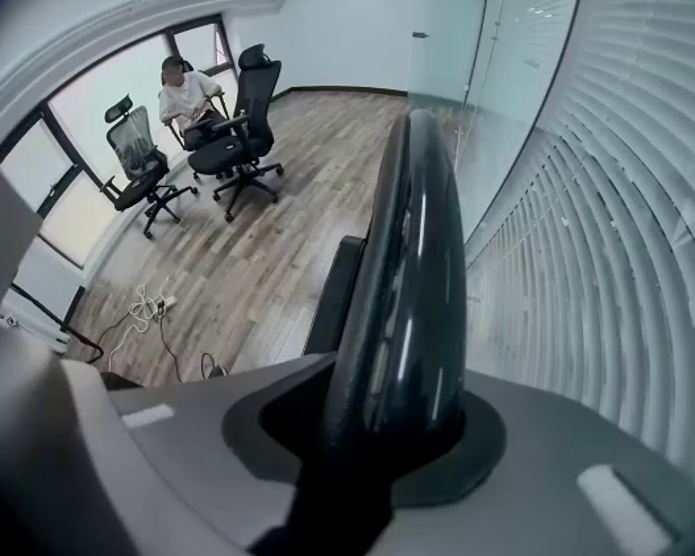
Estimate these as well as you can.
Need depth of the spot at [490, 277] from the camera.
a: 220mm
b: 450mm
b: 450mm

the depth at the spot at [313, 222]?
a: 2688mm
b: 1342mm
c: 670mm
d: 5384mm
b: 1342mm

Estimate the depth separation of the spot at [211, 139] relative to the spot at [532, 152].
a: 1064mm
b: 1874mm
a: 1064mm

